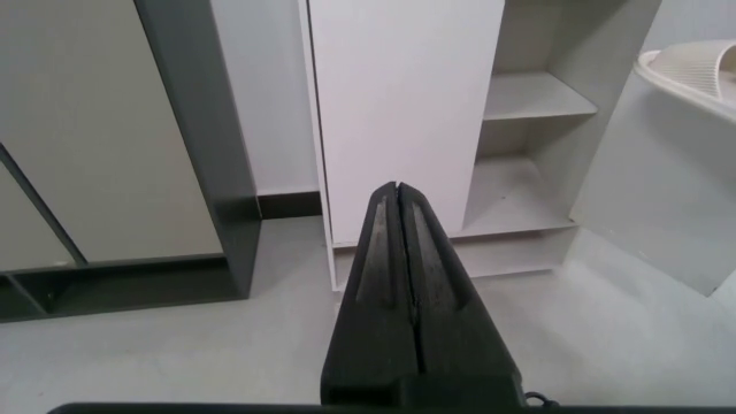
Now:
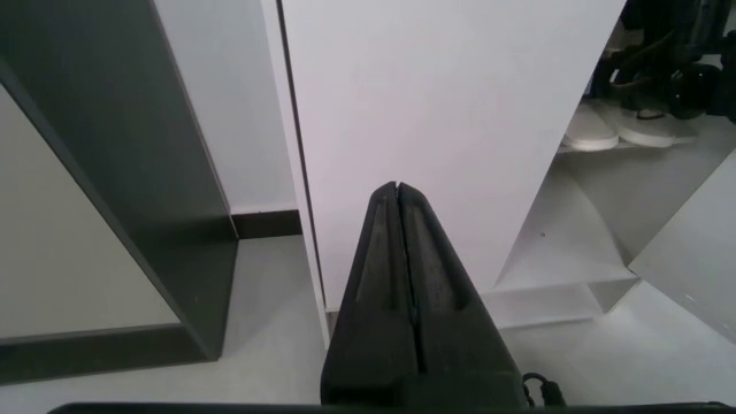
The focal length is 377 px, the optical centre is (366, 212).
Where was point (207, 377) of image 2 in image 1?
[238, 313]
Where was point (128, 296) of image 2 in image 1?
[190, 225]
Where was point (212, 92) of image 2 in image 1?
[250, 93]
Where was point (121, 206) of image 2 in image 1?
[197, 148]
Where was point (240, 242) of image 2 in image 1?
[263, 221]
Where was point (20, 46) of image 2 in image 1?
[161, 37]
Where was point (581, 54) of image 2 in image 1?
[485, 36]
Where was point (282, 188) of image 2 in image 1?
[299, 173]
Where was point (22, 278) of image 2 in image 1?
[123, 204]
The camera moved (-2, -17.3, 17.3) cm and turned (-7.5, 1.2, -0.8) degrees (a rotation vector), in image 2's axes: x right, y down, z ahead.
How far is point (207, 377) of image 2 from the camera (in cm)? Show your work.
In image 1: (238, 313)
Lens distortion: small
With the camera's turn undone = (238, 313) rotated by (7.5, -1.2, 0.8) degrees = (231, 260)
Parallax in y = 260 - 377 = -117 px
Pixels from centre = 260 - 212 = 48 px
Depth = (focal length * move down - pixels from centre * move ahead) / parallax = (377 * (-17.3) - 48 * 17.3) / (-117) = (-6522.1 - 830.4) / (-117) = -7352.5 / (-117) = 62.8 cm
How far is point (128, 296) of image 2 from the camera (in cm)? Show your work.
In image 1: (190, 225)
Lens distortion: small
With the camera's turn undone = (190, 225) rotated by (7.5, -1.2, 0.8) degrees = (180, 173)
Parallax in y = 173 - 296 = -123 px
Pixels from centre = 173 - 212 = -39 px
Depth = (focal length * move down - pixels from centre * move ahead) / parallax = (377 * (-17.3) - (-39) * 17.3) / (-123) = (-6522.1 - (-674.7)) / (-123) = -5847.4 / (-123) = 47.5 cm
